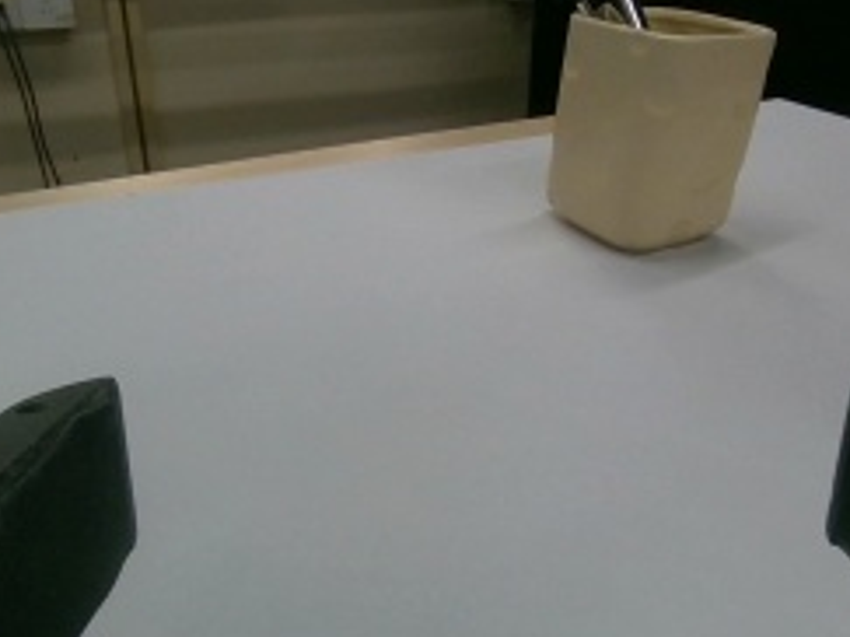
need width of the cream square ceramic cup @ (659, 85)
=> 10 cm
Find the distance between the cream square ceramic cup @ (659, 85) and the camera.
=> 35 cm
